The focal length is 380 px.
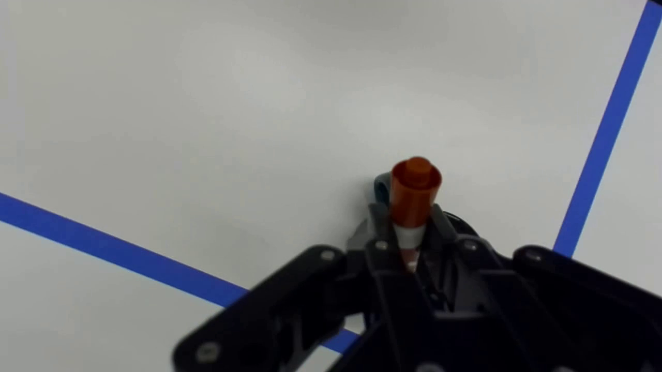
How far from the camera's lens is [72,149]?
353 millimetres

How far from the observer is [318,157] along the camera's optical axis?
375 mm

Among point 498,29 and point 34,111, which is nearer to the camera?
point 34,111

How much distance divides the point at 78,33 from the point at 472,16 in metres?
0.383

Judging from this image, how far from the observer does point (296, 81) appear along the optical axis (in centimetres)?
37.3

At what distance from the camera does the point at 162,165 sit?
0.361 m

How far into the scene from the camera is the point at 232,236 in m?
0.366

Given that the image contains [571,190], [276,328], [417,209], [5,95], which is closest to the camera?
[276,328]

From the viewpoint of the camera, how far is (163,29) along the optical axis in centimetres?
36.1

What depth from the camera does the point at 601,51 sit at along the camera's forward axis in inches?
15.79

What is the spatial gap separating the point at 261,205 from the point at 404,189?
0.816ft

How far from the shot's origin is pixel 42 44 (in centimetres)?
35.1

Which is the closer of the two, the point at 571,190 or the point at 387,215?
the point at 387,215

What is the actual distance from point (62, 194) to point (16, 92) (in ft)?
0.333

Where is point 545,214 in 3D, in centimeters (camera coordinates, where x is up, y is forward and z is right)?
(-2.8, 39.6, 22.1)

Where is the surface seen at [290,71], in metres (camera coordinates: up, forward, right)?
(0.114, 0.372, -0.041)

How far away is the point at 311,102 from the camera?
0.374m

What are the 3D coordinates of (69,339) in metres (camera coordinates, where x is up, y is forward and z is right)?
(-0.141, 0.354, -0.246)

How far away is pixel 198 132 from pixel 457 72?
10.45 inches

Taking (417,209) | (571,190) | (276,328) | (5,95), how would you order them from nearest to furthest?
1. (276,328)
2. (417,209)
3. (5,95)
4. (571,190)

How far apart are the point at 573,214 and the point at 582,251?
0.131 ft

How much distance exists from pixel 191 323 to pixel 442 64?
0.356m

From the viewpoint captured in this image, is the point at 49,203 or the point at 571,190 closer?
the point at 49,203
